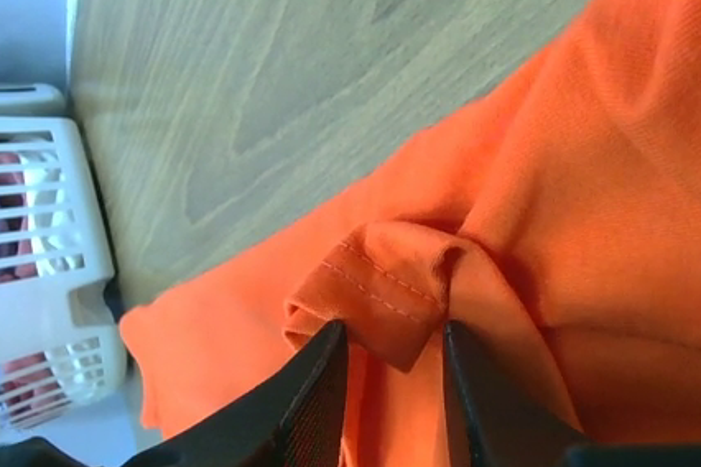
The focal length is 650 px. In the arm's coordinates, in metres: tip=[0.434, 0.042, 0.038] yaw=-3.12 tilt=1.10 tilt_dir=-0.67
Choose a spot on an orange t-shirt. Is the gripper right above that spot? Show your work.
Orange t-shirt: pixel (678, 221)
Where the gripper would land: (391, 333)
Gap right in the picture ≈ 0.065 m
Gap up in the picture ≈ 0.038 m
Picture right, in the arm's axes = (cos(yaw), sin(yaw)) = (cos(-3.12), sin(-3.12)) = (-1.000, -0.022)
Picture up, in the arm's axes = (-sin(yaw), cos(yaw)) = (0.022, -1.000)
Move = gap right × picture right + gap up × picture up = 0.065 × (-1.000, -0.022) + 0.038 × (0.022, -1.000) = (-0.064, -0.039) m
Goal = tip + move = (0.434, 0.042) + (-0.064, -0.039) = (0.370, 0.003) m
Length of the move = √((-0.064)² + (-0.039)²) = 0.075 m
Lined up (within 0.02 m)? 0.075 ≥ 0.02, so no
